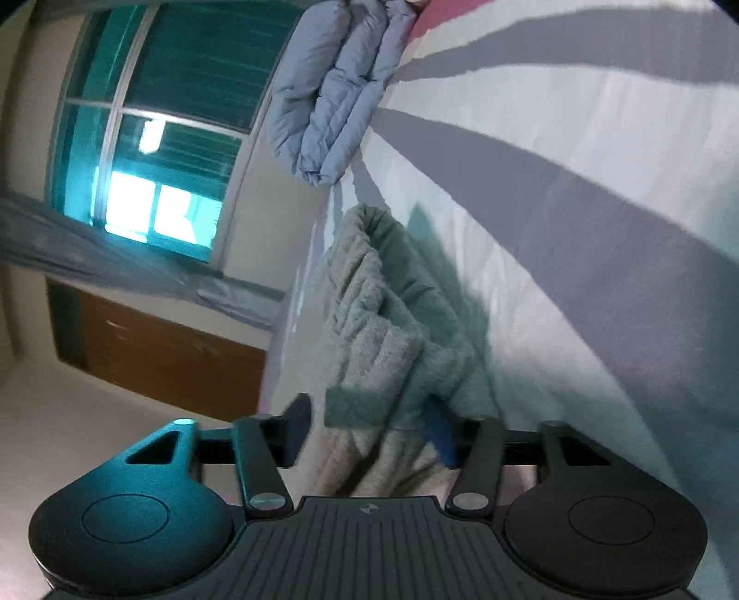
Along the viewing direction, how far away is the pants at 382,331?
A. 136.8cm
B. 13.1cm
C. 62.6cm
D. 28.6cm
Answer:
B. 13.1cm
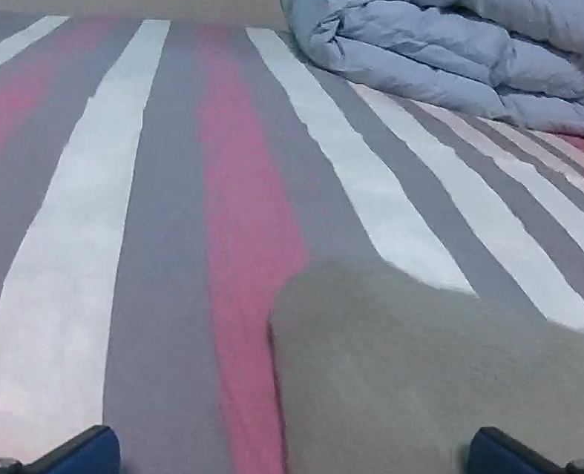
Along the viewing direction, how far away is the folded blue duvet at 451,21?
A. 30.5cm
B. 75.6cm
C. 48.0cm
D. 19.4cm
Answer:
B. 75.6cm
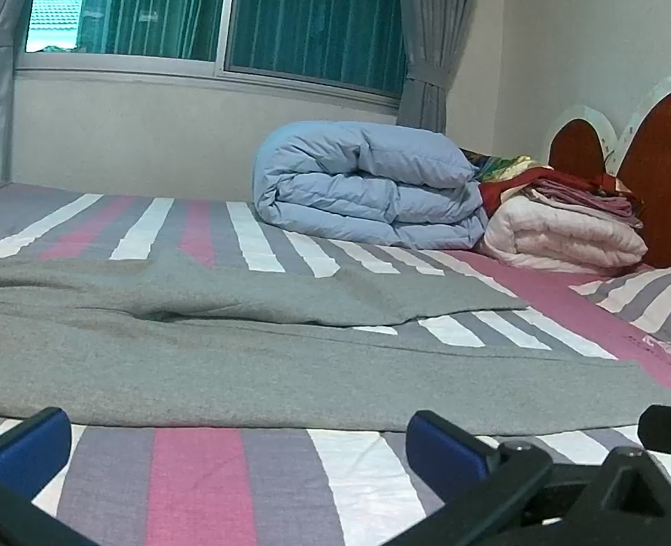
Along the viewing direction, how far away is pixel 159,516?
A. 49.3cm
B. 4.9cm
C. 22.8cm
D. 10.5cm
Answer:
C. 22.8cm
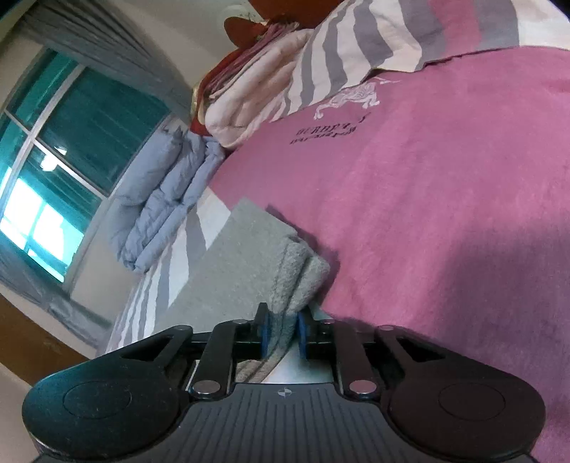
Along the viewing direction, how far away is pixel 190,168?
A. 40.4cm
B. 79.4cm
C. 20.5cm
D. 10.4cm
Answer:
B. 79.4cm
